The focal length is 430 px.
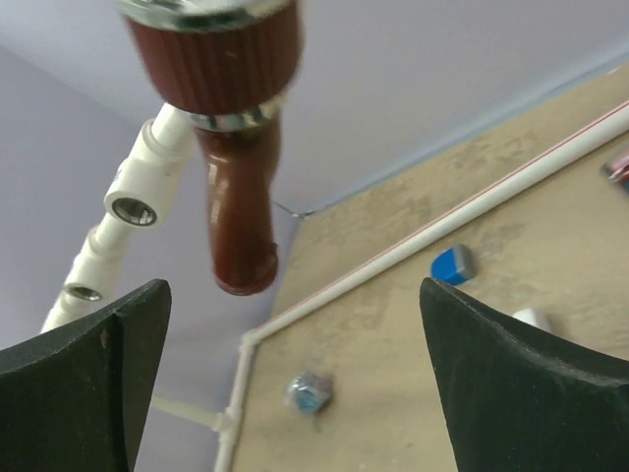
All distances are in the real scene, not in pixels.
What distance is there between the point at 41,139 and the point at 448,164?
0.744 metres

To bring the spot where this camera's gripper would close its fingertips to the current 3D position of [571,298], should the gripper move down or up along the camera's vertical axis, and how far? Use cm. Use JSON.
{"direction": "down", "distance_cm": 4.1}

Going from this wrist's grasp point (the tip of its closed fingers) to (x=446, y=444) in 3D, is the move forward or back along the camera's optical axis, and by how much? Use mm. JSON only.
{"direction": "forward", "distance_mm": 291}

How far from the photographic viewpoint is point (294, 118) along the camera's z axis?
759mm

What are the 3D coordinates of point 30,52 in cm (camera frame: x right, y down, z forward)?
(-53.5, -34.6, 78.3)

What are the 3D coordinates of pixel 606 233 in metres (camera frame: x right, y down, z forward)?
(0.275, -0.002, 0.407)

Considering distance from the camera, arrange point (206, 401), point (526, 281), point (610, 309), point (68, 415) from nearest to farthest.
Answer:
point (68, 415), point (610, 309), point (526, 281), point (206, 401)

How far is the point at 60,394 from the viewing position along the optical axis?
3.10 inches

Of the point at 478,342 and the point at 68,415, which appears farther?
the point at 478,342

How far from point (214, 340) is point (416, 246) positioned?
0.498 meters

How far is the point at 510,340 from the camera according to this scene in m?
0.091

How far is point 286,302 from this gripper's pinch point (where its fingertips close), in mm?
767

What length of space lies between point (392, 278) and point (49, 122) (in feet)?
2.344

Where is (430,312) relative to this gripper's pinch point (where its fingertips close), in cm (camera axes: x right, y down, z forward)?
(4.4, 0.7, -1.1)

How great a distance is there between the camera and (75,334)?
0.091 metres

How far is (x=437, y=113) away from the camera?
66.3cm

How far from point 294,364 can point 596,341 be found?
0.500m

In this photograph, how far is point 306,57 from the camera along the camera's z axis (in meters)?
0.634

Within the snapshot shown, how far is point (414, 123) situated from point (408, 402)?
16.70 inches

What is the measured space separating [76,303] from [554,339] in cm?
37.7

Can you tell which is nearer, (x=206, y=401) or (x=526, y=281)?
(x=526, y=281)

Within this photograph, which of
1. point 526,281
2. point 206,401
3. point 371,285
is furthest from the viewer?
point 206,401

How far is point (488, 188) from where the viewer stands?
1.763 feet

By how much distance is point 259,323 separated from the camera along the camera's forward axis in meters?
0.957

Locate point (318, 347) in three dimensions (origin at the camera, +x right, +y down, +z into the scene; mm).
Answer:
(7, 189, 721)

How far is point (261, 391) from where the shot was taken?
810 mm

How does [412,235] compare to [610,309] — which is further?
[412,235]
